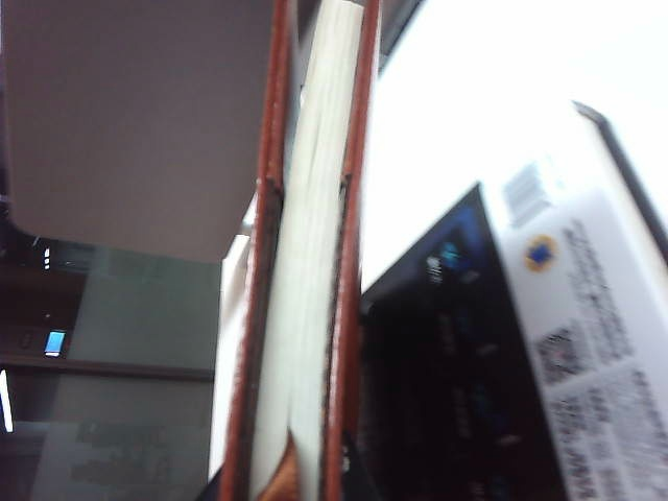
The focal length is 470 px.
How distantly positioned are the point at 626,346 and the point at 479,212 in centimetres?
9.2

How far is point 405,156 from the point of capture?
1.149ft

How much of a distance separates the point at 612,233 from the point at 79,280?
3.36 meters

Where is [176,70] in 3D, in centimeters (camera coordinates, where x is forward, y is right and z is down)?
(52.4, -17.9, -19.6)

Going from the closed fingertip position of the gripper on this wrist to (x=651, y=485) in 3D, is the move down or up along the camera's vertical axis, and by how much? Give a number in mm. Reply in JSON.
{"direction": "down", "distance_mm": 28}

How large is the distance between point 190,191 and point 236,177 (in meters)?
0.07

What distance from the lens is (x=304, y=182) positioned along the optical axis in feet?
0.31

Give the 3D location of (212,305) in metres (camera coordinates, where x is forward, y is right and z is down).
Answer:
(3.139, -0.843, 0.372)

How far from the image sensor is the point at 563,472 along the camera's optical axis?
0.16 meters

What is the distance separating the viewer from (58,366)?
268.5 centimetres

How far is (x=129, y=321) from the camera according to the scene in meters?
2.93

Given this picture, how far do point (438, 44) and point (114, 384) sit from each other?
291.6 cm

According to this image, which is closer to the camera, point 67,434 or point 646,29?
point 646,29

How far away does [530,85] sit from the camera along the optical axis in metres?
0.24

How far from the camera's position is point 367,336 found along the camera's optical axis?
298 mm

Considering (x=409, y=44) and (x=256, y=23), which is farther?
(x=256, y=23)

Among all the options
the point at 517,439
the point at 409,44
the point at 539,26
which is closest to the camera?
the point at 517,439

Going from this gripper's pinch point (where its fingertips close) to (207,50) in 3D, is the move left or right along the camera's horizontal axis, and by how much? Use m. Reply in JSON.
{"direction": "left", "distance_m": 0.133}

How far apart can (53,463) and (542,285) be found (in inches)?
117.78

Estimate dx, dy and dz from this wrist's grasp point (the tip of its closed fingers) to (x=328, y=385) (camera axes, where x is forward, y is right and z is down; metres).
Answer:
(-0.011, 0.007, -0.013)

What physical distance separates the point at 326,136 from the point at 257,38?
1.524 ft

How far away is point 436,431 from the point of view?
22.0cm

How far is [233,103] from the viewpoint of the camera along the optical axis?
1.873 ft

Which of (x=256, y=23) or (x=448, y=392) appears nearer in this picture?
(x=448, y=392)

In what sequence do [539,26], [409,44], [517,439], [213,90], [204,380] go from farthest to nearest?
[204,380] → [213,90] → [409,44] → [539,26] → [517,439]

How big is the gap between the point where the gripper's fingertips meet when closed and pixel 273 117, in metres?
0.06

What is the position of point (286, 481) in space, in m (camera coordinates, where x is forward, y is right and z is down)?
(0.078, -0.009, 0.038)
